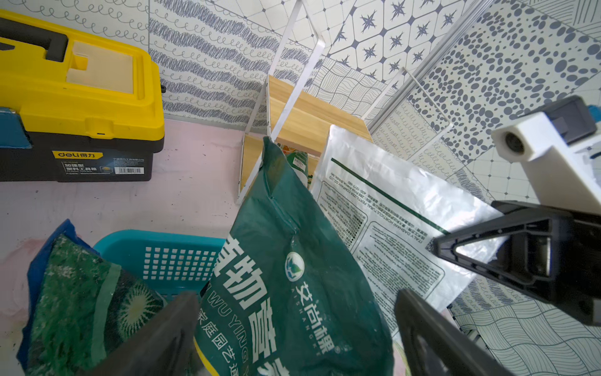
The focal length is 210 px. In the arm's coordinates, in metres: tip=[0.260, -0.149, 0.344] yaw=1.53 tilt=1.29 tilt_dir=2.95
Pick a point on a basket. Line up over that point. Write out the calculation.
Basket: pixel (123, 242)
Spot straight below the gripper: (232, 349)
Error right in the picture ~ -0.137 m
Error up in the picture ~ 0.107 m
Picture right, in the arm's axes = (cos(yaw), sin(yaw)) = (cos(1.53), sin(1.53)) = (0.041, 0.999)
Picture up, in the arm's axes = (-sin(yaw), cos(yaw)) = (-0.999, 0.041)
Move = error right * picture right + error up * picture up = -0.137 * (0.041, 0.999) + 0.107 * (-0.999, 0.041) = (-0.113, -0.132) m
Goal = tip + move = (0.260, -0.149) + (-0.113, -0.132) = (0.147, -0.281) m
Length of the move = sqrt((-0.113)**2 + (-0.132)**2) = 0.174 m
Lined up before the move (within 0.02 m)? 0.174 >= 0.02, so no
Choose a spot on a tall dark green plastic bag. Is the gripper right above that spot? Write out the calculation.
Tall dark green plastic bag: pixel (286, 247)
Spot straight below the gripper: (232, 349)
Error right in the picture ~ 0.010 m
Error up in the picture ~ 0.047 m
Picture right, in the arm's axes = (cos(yaw), sin(yaw)) = (cos(1.53), sin(1.53)) = (0.041, 0.999)
Picture up, in the arm's axes = (-sin(yaw), cos(yaw)) = (-0.999, 0.041)
Move = error right * picture right + error up * picture up = 0.010 * (0.041, 0.999) + 0.047 * (-0.999, 0.041) = (-0.047, 0.012) m
Goal = tip + move = (0.260, -0.149) + (-0.047, 0.012) = (0.213, -0.137) m
Length of the move = sqrt((-0.047)**2 + 0.012**2) = 0.049 m
Lined up (within 0.02 m)? 0.049 >= 0.02, so no
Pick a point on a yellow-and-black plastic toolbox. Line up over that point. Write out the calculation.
Yellow-and-black plastic toolbox: pixel (81, 107)
Spot straight below the gripper: (232, 349)
Error right in the picture ~ -0.238 m
Error up in the picture ~ 0.225 m
Picture right, in the arm's axes = (cos(yaw), sin(yaw)) = (cos(1.53), sin(1.53)) = (0.041, 0.999)
Picture up, in the arm's axes = (-sin(yaw), cos(yaw)) = (-0.999, 0.041)
Move = error right * picture right + error up * picture up = -0.238 * (0.041, 0.999) + 0.225 * (-0.999, 0.041) = (-0.235, -0.229) m
Goal = tip + move = (0.260, -0.149) + (-0.235, -0.229) = (0.025, -0.378) m
Length of the move = sqrt((-0.235)**2 + (-0.229)**2) = 0.328 m
Lined up before the move (within 0.02 m)? 0.328 >= 0.02, so no
